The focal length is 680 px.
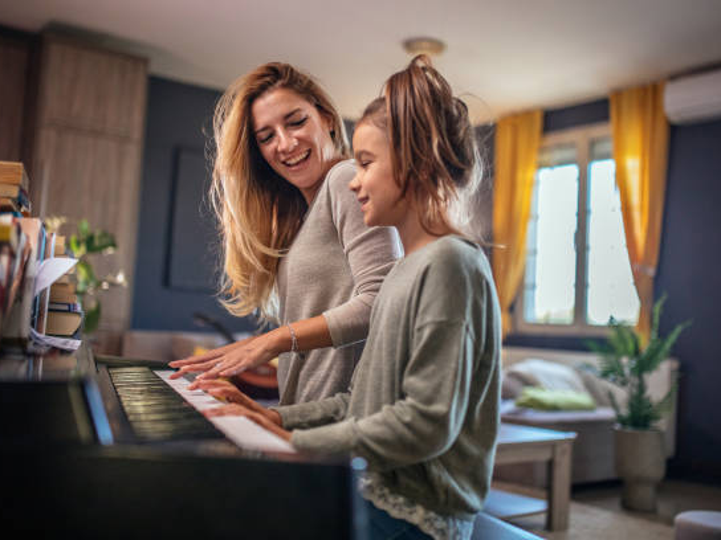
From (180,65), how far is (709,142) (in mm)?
4001

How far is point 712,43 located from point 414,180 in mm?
4321

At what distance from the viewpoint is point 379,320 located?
0.96 metres

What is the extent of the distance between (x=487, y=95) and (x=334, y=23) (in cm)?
178

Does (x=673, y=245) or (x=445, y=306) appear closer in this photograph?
(x=445, y=306)

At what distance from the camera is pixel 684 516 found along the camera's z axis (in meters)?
2.33

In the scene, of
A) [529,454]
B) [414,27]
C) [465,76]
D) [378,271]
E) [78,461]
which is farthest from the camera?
[465,76]

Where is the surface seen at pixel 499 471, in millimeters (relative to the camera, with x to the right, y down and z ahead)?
(801, 1171, 3944)

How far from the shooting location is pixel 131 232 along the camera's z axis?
496 cm

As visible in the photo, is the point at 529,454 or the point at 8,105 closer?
the point at 529,454

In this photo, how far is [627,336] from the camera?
13.3ft

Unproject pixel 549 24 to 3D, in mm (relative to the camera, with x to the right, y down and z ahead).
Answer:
(1177, -1534, 4256)

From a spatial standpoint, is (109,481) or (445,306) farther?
(445,306)

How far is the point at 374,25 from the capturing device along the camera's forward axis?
14.3 feet

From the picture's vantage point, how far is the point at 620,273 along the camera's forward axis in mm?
5323

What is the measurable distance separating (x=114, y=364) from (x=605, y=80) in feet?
15.8

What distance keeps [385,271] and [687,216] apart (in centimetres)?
451

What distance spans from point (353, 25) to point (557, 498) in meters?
3.05

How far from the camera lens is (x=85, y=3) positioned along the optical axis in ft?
13.9

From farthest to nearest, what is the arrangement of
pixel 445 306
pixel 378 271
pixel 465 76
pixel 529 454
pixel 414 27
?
pixel 465 76 → pixel 414 27 → pixel 529 454 → pixel 378 271 → pixel 445 306

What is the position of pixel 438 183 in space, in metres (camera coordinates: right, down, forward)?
(0.12, -0.13, 1.02)

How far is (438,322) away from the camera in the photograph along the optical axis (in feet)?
2.76

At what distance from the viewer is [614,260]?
5.38 m
